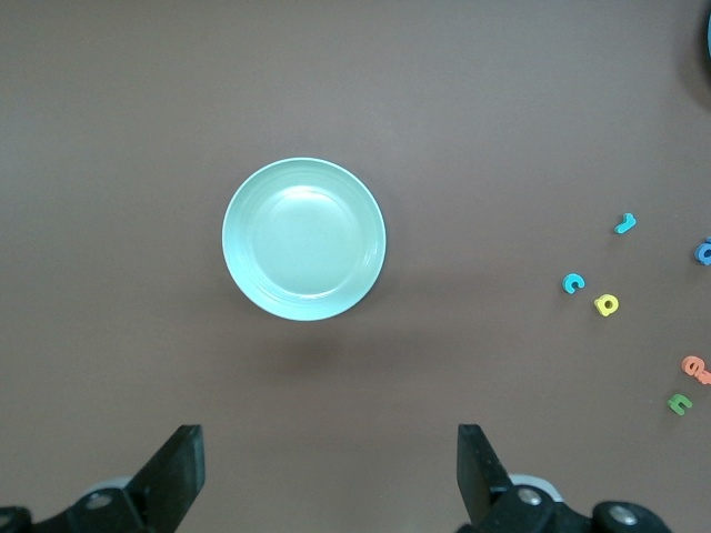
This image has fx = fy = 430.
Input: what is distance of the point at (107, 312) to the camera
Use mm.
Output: 562 millimetres.
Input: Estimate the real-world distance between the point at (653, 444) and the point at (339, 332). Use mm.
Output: 464 millimetres.
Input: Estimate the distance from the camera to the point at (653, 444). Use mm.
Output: 592 millimetres.
